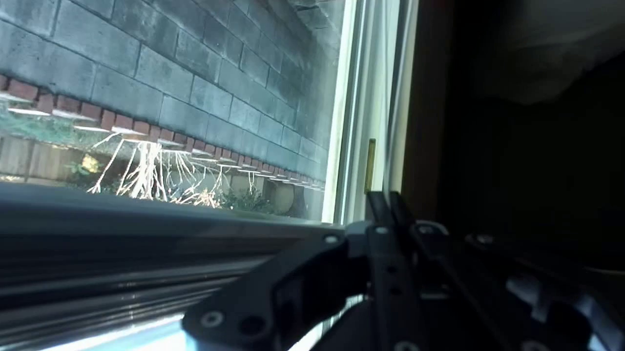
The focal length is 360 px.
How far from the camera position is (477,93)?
128.4 centimetres

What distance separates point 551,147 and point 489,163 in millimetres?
198

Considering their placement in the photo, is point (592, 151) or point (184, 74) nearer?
point (592, 151)

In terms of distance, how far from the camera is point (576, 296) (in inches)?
3.81

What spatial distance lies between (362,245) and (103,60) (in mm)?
1898

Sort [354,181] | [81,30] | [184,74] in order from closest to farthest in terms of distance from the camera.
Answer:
1. [354,181]
2. [81,30]
3. [184,74]

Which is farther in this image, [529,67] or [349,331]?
[529,67]

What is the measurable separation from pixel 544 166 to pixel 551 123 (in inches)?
6.02

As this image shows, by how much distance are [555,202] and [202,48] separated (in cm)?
201.1

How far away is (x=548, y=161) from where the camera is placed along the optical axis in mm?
1262

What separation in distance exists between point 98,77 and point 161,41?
437 millimetres

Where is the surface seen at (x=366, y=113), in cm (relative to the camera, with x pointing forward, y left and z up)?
(62.3, -8.9, 11.0)

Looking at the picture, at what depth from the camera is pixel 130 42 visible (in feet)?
5.778

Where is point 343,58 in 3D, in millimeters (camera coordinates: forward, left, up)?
(642, -52, 212)

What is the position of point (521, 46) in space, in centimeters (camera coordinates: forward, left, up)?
(101.1, -58.3, 37.0)

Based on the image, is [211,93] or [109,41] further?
[211,93]

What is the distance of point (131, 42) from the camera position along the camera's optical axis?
1.767 m

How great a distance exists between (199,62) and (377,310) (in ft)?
7.726

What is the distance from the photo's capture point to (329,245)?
0.116 meters

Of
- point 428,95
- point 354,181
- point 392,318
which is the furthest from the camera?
point 354,181

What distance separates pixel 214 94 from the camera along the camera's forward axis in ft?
7.710

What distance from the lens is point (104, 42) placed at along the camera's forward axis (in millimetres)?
1643

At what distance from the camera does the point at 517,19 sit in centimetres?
94.3
